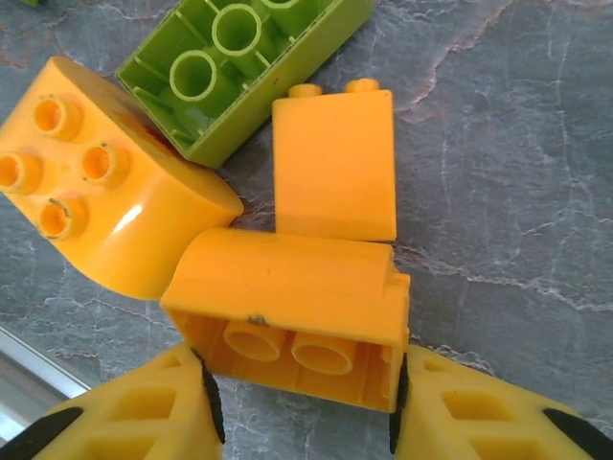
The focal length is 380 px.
**If the camera had to dodge the green lego near (207, 76), which way should it dodge, right or left?**
right

**Measuring distance in pixels from the image's bottom edge, which of the orange lego near (335, 182) or the green lego near (207, 76) is farther?**
the green lego

**A speaker who always confuses left and right asks for 'the left one' of the orange lego near (335, 182) and the green lego near (207, 76) in this picture. Which do they actually want, the green lego near (207, 76) or the orange lego near (335, 182)?**
the orange lego

**Sweeping upward from the bottom border of the picture, would the orange lego near (335, 182) be reached after the green lego near (207, 76)?**
no

